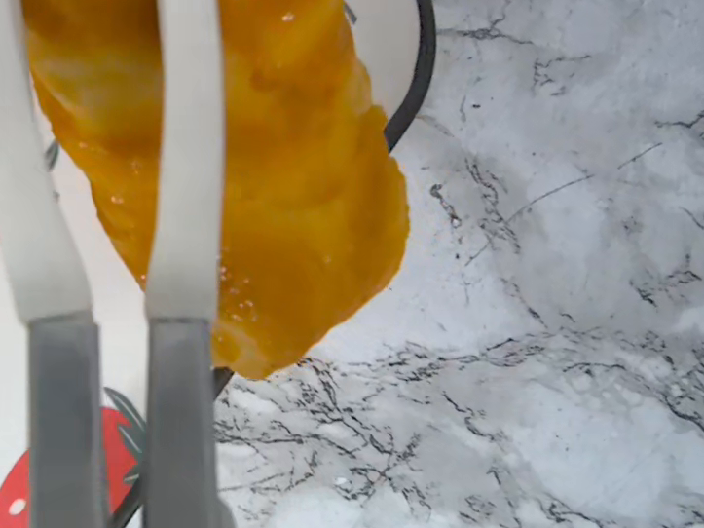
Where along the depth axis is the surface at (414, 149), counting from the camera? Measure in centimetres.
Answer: 28.0
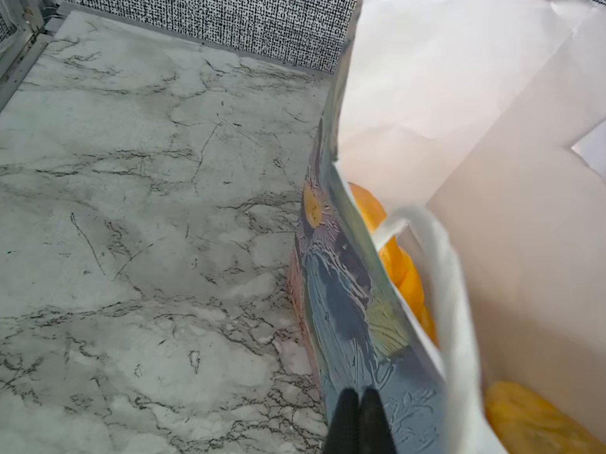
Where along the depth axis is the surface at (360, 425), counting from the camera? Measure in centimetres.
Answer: 8.1
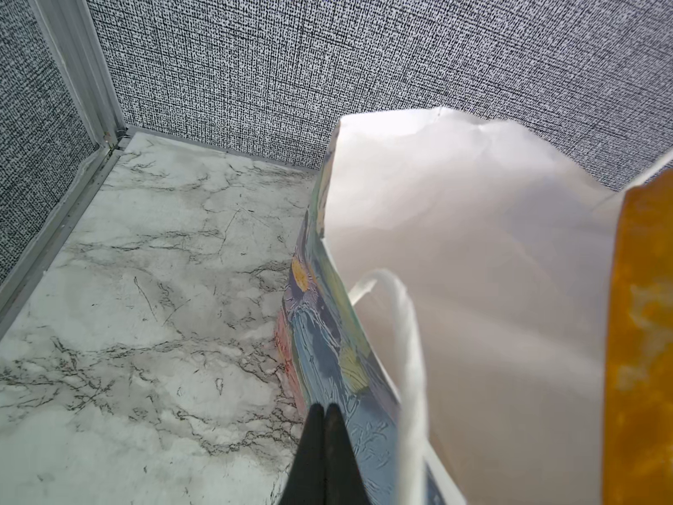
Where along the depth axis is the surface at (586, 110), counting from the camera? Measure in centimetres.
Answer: 45.8
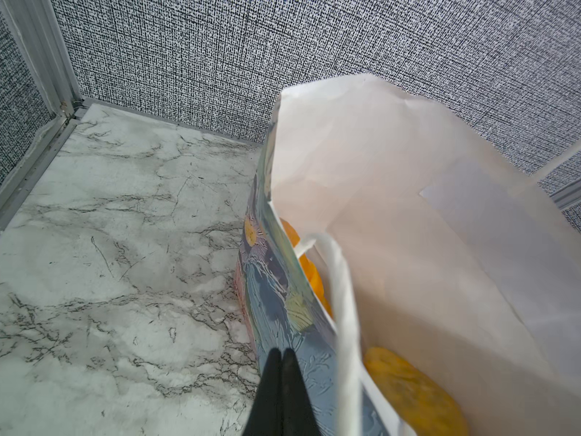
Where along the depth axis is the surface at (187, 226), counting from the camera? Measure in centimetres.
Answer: 34.0
